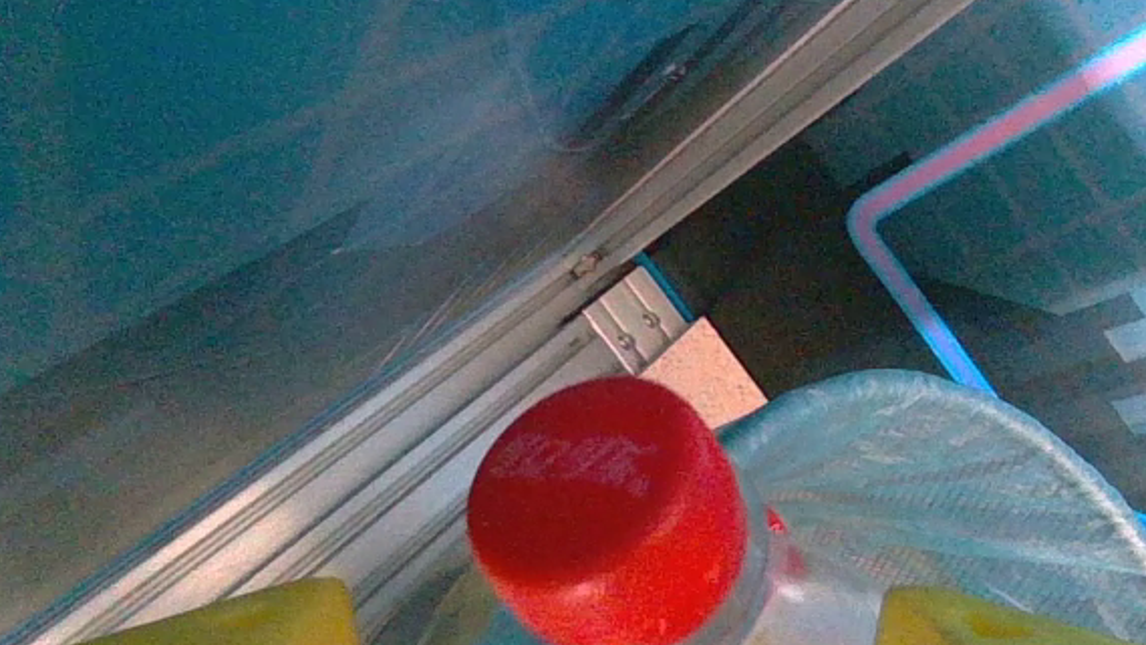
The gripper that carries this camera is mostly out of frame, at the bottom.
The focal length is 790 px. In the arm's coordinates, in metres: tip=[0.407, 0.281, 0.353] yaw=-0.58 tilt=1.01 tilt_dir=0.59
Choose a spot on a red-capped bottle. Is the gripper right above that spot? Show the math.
Red-capped bottle: pixel (605, 508)
Where the gripper would land: (612, 623)
Error right in the picture ≈ -0.010 m
Error up in the picture ≈ 0.010 m
Picture right, in the arm's axes = (cos(yaw), sin(yaw)) = (cos(-0.58), sin(-0.58)) = (0.836, -0.548)
Picture up, in the arm's axes = (-sin(yaw), cos(yaw)) = (0.548, 0.836)
Move = error right · picture right + error up · picture up = -0.010 · (0.836, -0.548) + 0.010 · (0.548, 0.836) = (-0.003, 0.014) m
Target = tip + move = (0.407, 0.281) + (-0.003, 0.014) = (0.404, 0.295) m
Distance to move = √((-0.003)² + 0.014²) = 0.014 m
Lined up (within 0.02 m)? 0.014 < 0.02, so yes
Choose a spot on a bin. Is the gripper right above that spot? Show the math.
Bin: pixel (963, 478)
Where the gripper would land: (612, 623)
Error right in the picture ≈ 0.179 m
Error up in the picture ≈ 0.057 m
Picture right, in the arm's axes = (cos(yaw), sin(yaw)) = (cos(-0.58), sin(-0.58)) = (0.836, -0.548)
Picture up, in the arm's axes = (-sin(yaw), cos(yaw)) = (0.548, 0.836)
Move = error right · picture right + error up · picture up = 0.179 · (0.836, -0.548) + 0.057 · (0.548, 0.836) = (0.181, -0.050) m
Target = tip + move = (0.407, 0.281) + (0.181, -0.050) = (0.588, 0.231) m
Distance to move = √(0.181² + (-0.050)²) = 0.188 m
Lined up (within 0.02 m)? 0.188 ≥ 0.02, so no
